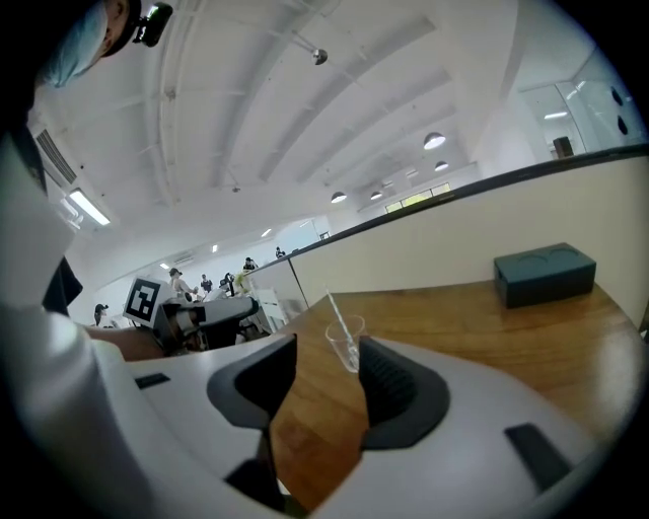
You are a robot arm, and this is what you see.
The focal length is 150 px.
* **estimated depth of the cup located at 346,344:** 253 mm
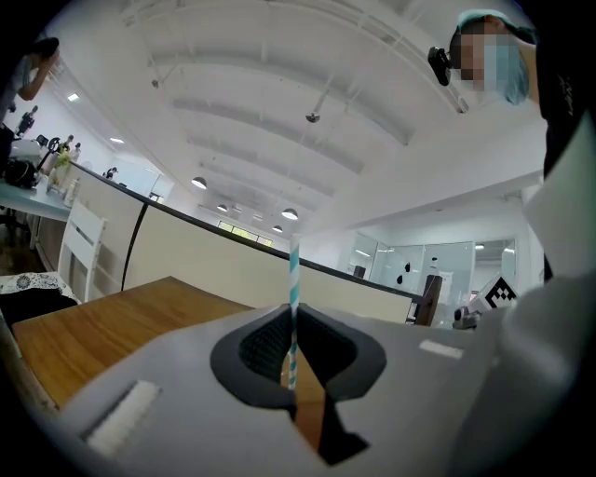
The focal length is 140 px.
* **estimated depth of the point at 346,250:** 3800 mm
